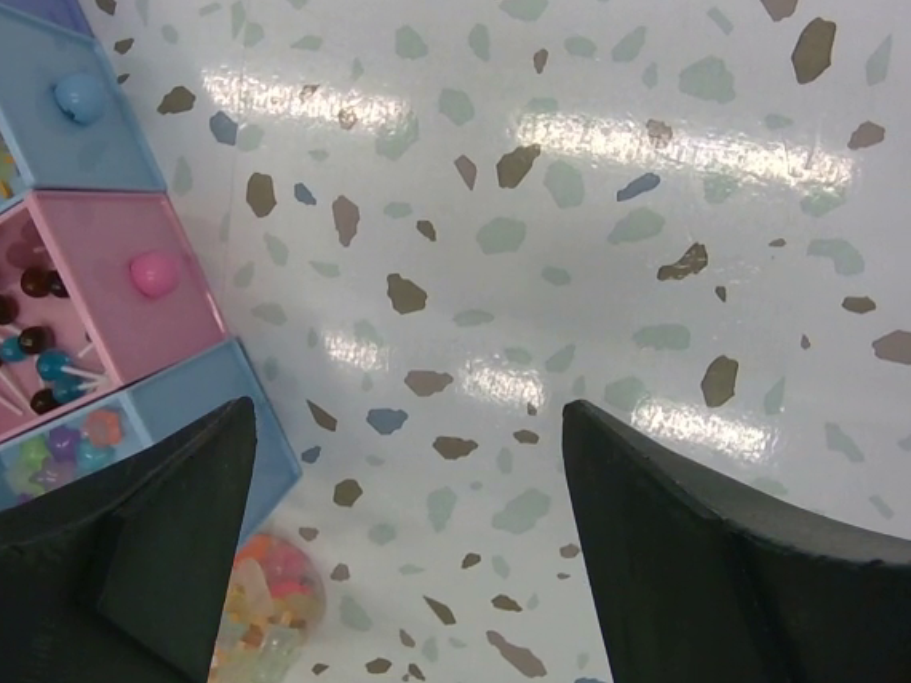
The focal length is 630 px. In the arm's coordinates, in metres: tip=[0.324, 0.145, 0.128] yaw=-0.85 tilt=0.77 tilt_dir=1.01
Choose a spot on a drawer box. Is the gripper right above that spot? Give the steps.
Drawer box: at (88, 237)
Where the gripper would land: (485, 343)
Gap right in the picture ≈ -0.139 m
Gap up in the picture ≈ 0.043 m
Picture right, in the arm's axes = (cos(yaw), sin(yaw)) = (cos(-0.85), sin(-0.85)) = (0.660, -0.751)
Picture up, in the arm's axes = (-sin(yaw), cos(yaw)) = (0.751, 0.660)
Move = gap right × picture right + gap up × picture up = -0.139 × (0.660, -0.751) + 0.043 × (0.751, 0.660) = (-0.059, 0.133) m
Target = tip + move = (0.324, 0.145) + (-0.059, 0.133) = (0.265, 0.278) m
Distance to move = √((-0.059)² + 0.133²) = 0.145 m
Lined up (within 0.02 m)? 0.145 ≥ 0.02, so no
